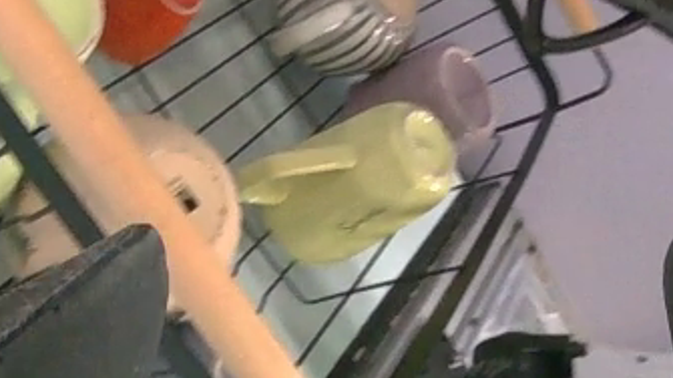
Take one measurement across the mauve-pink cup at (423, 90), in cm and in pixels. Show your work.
Actual size ≈ 9.4 cm
Endpoints: (377, 73), (494, 116)
Apparent size = sqrt((494 - 377)^2 + (116 - 73)^2) = 125 px
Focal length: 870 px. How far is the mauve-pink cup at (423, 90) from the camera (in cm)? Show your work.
Depth = focal length * actual size / apparent size = 870 * 9.4 / 125 = 65.4 cm
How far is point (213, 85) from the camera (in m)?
0.57
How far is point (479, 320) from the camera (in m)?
0.76
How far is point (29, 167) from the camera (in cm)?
29.4
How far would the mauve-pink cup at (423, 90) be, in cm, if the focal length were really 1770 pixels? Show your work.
Depth = focal length * actual size / apparent size = 1770 * 9.4 / 125 = 133.1 cm
